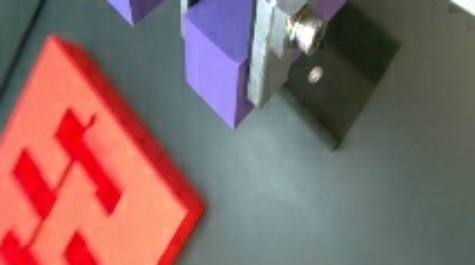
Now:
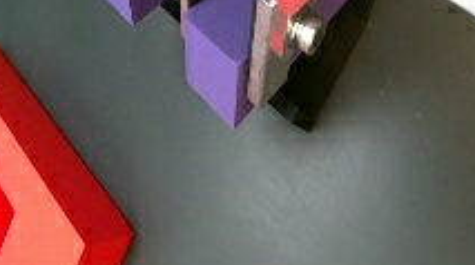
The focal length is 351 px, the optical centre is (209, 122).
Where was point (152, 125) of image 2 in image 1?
[222, 131]
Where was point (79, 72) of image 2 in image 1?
[161, 83]
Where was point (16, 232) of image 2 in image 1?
[127, 199]
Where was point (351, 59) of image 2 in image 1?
[366, 107]
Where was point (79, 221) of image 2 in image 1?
[177, 195]
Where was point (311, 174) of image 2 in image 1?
[335, 178]
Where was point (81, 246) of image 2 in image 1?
[182, 212]
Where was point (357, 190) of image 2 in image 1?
[365, 191]
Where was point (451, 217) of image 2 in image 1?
[420, 212]
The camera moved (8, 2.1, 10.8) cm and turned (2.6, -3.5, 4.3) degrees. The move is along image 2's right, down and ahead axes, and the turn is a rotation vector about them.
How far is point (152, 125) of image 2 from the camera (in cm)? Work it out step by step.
In image 1: (222, 131)
Lens distortion: small
Corrected for the turn = (222, 131) rotated by (-2.6, 3.5, -4.3) degrees = (245, 145)
Disparity in x = 245 - 152 = 93 px
Pixels from centre = 245 - 209 = 36 px
Depth = (focal length * move right - pixels from centre * move ahead) / disparity = (351 * 8 - 36 * 10.8) / 93 = (2808 - 388.8) / 93 = 2419.2 / 93 = 26.0 cm
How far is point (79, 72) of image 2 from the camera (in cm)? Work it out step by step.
In image 1: (161, 83)
Lens distortion: small, but non-square pixels can throw off triangulation
Estimated depth ≈ 30.4 cm
